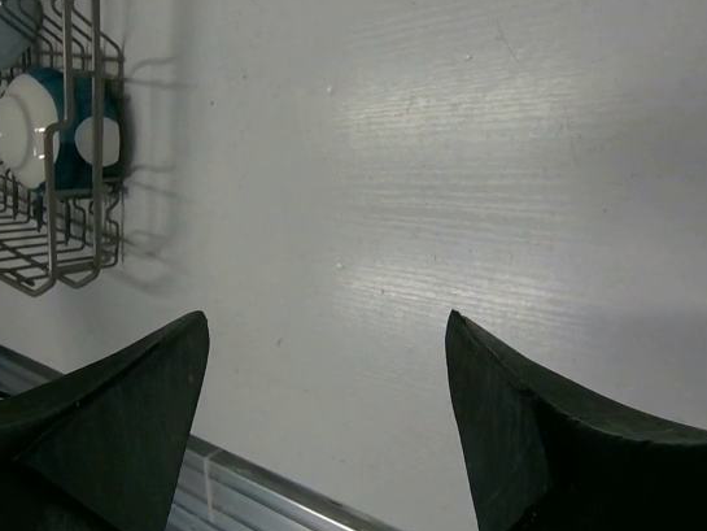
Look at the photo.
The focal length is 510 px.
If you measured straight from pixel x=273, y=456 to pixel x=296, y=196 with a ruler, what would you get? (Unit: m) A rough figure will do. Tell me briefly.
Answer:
approx 0.20 m
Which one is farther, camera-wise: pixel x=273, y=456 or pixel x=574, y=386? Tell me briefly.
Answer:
Pixel x=273, y=456.
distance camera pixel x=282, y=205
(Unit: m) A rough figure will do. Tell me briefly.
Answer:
0.34 m from the camera.
